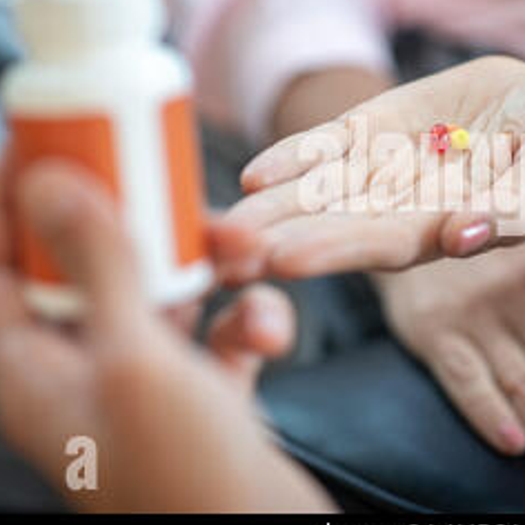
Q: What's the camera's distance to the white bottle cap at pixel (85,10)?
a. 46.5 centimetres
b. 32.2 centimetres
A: a. 46.5 centimetres
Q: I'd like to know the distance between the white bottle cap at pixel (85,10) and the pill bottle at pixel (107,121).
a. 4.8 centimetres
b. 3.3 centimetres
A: b. 3.3 centimetres
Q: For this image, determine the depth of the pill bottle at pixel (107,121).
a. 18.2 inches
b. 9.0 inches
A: a. 18.2 inches
